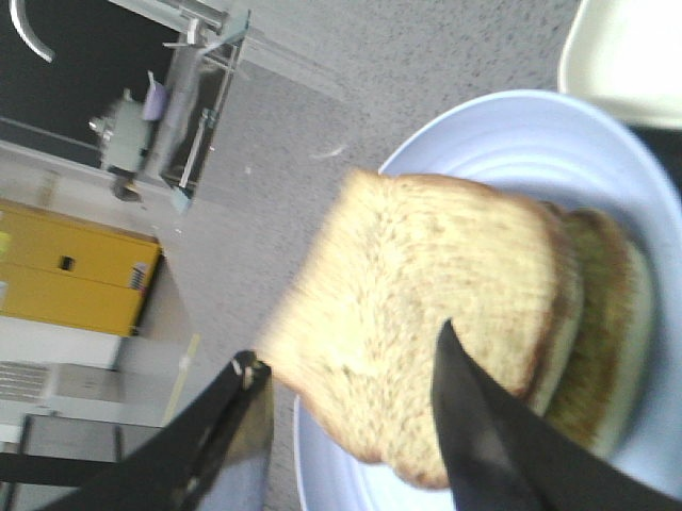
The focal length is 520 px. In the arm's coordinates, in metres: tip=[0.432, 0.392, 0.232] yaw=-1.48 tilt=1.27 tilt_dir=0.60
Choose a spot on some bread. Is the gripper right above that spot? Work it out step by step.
Bread: at (412, 252)
Spot straight below the gripper: (611, 443)
Gap right in the picture ≈ -0.029 m
Gap up in the picture ≈ 0.071 m
Picture right, in the arm's axes = (cos(yaw), sin(yaw)) = (cos(-1.48), sin(-1.48)) = (0.091, -0.996)
Picture up, in the arm's axes = (-sin(yaw), cos(yaw)) = (0.996, 0.091)
Move = gap right × picture right + gap up × picture up = -0.029 × (0.091, -0.996) + 0.071 × (0.996, 0.091) = (0.068, 0.035) m
Target = tip + move = (0.432, 0.392) + (0.068, 0.035) = (0.500, 0.427) m
Length of the move = √(0.068² + 0.035²) = 0.076 m
Lined up (within 0.02 m)? 0.076 ≥ 0.02, so no
